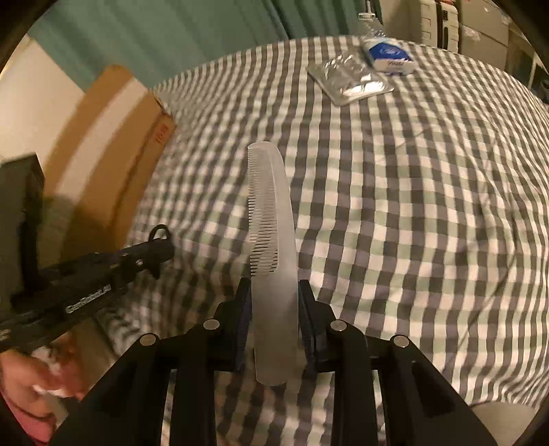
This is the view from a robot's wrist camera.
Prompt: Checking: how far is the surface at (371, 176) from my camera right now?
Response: Roughly 139 millimetres.

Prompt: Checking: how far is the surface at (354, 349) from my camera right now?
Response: Roughly 62 millimetres.

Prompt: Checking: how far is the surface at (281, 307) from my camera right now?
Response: Roughly 105 millimetres.

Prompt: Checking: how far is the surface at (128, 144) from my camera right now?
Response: Roughly 193 millimetres.

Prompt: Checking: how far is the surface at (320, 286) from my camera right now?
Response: Roughly 128 millimetres.

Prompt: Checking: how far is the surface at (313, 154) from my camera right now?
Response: Roughly 161 millimetres.

